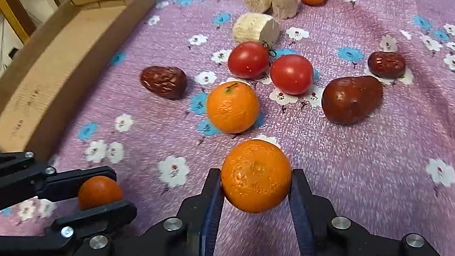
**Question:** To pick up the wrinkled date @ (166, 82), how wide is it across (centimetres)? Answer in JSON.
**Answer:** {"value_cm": 2.4}

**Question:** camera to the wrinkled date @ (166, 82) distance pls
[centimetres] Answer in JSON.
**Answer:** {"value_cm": 19.0}

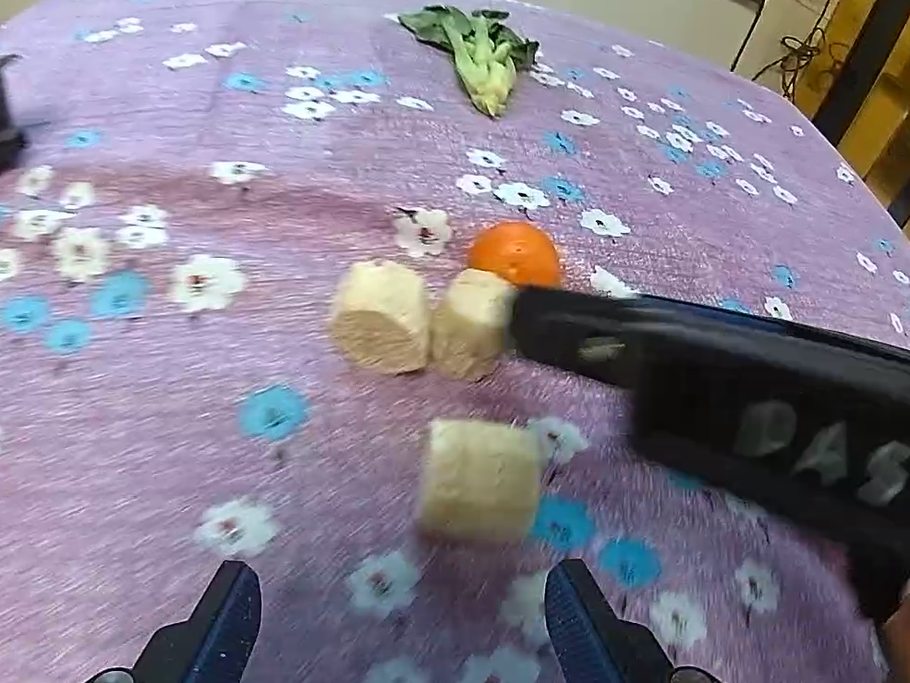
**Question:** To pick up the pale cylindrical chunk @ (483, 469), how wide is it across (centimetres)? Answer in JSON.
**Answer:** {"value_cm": 3.1}

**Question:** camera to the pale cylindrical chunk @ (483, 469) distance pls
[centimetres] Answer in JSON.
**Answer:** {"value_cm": 14.3}

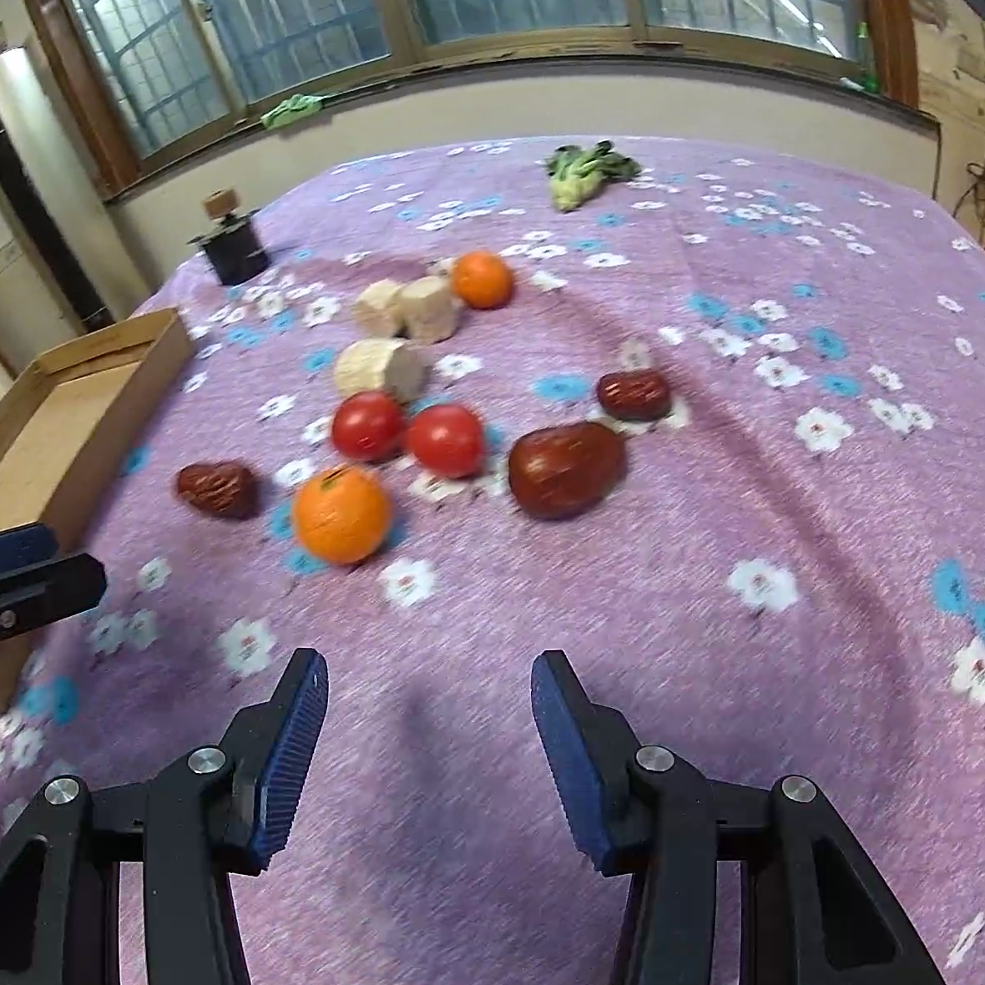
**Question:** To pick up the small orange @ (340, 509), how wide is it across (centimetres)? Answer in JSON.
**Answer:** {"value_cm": 3.5}

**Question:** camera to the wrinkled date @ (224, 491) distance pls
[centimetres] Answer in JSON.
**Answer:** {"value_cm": 20.7}

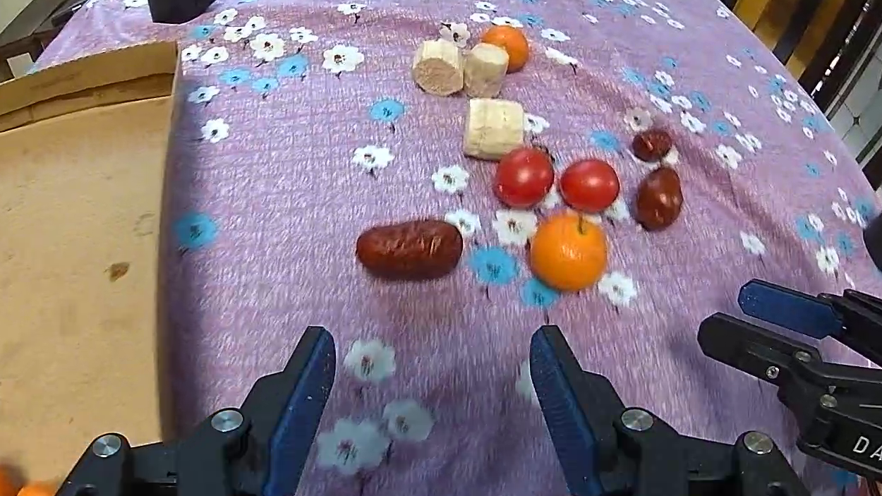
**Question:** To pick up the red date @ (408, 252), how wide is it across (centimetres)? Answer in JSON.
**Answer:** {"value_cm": 2.5}

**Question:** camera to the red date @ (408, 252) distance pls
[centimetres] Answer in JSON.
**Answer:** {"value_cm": 17.5}

